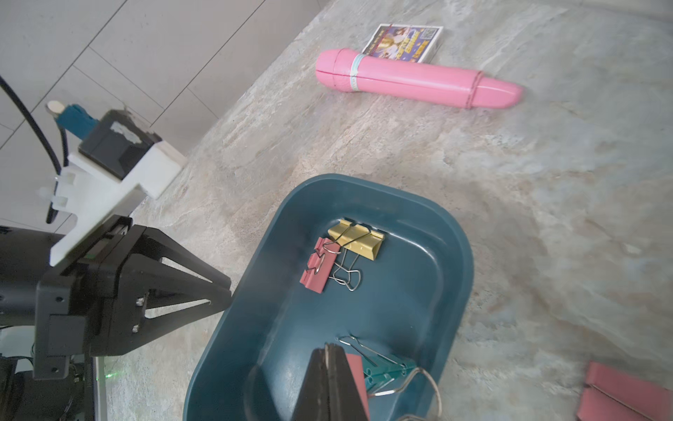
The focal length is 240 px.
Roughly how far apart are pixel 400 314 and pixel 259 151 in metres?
0.294

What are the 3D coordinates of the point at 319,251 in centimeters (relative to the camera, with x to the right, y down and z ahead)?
(-0.7, 2.8, 24.6)

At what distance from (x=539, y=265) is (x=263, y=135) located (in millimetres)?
365

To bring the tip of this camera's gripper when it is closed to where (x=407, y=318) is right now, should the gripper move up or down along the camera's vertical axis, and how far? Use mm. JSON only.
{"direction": "down", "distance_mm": 26}

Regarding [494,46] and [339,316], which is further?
[494,46]

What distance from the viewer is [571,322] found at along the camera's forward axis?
16.4 cm

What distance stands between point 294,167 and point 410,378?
0.842ft

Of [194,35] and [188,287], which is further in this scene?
[194,35]

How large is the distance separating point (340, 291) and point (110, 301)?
17.6 cm

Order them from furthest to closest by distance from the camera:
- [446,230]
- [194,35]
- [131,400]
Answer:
1. [194,35]
2. [131,400]
3. [446,230]

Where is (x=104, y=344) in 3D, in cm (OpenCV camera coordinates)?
(-14.9, 7.5, 15.8)

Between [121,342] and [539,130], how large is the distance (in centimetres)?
37.0

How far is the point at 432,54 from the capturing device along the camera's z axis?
11.09 inches

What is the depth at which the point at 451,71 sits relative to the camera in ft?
0.766

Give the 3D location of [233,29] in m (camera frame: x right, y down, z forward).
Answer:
(-0.177, -0.346, 0.453)

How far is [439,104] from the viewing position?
263 millimetres

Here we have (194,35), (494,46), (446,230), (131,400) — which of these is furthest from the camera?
(194,35)

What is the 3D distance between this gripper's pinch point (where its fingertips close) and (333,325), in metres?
0.138

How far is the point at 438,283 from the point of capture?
200mm

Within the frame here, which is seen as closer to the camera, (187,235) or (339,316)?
(339,316)

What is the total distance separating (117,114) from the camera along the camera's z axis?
138mm

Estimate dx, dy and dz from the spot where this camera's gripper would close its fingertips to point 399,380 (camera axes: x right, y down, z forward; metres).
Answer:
(0.054, 0.060, 0.083)

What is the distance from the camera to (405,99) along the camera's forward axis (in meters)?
0.284

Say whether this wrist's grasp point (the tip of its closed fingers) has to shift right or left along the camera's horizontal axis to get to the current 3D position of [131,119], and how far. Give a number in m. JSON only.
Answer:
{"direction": "left", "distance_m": 0.120}

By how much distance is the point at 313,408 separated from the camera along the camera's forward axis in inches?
2.51

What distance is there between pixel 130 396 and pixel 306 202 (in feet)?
1.132

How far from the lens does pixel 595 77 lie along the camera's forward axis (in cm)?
20.8
